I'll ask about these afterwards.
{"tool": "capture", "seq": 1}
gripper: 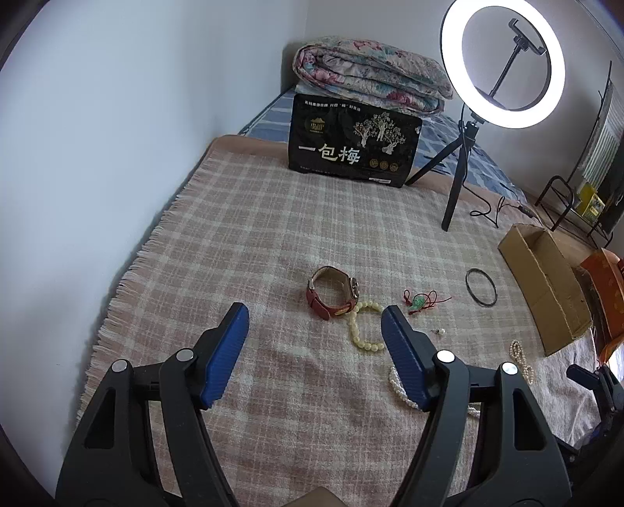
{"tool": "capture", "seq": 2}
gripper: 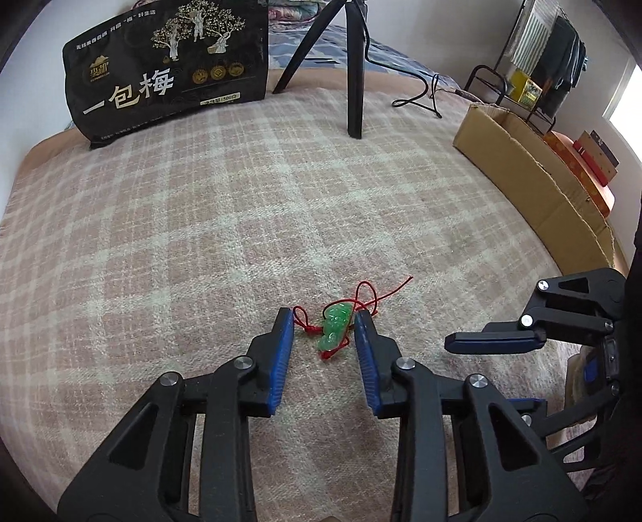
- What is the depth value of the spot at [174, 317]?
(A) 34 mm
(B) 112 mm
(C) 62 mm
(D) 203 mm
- (B)
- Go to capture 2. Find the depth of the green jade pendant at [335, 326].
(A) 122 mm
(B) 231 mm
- (A)
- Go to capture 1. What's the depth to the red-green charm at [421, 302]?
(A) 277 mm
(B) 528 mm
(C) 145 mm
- (A)
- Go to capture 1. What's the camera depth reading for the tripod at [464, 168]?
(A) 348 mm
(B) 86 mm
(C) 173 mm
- (A)
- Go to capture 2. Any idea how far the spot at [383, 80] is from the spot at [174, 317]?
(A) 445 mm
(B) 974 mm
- (A)
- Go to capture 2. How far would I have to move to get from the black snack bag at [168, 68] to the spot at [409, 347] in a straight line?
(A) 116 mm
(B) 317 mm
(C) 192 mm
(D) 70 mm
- (B)
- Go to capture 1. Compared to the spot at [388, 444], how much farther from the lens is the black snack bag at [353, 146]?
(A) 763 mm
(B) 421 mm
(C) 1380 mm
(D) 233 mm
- (D)
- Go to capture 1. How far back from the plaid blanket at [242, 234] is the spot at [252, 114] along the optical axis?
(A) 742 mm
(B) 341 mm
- (B)
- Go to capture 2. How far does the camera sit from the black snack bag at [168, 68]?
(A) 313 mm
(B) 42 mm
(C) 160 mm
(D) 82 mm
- (C)
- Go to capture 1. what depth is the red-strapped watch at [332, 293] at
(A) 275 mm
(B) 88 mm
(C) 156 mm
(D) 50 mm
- (A)
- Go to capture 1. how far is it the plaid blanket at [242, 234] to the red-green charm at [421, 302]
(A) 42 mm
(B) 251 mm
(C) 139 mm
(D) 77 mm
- (B)
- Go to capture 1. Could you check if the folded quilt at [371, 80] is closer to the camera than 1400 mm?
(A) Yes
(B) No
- (A)
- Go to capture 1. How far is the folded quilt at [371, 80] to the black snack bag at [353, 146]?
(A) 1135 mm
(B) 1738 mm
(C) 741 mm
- (C)
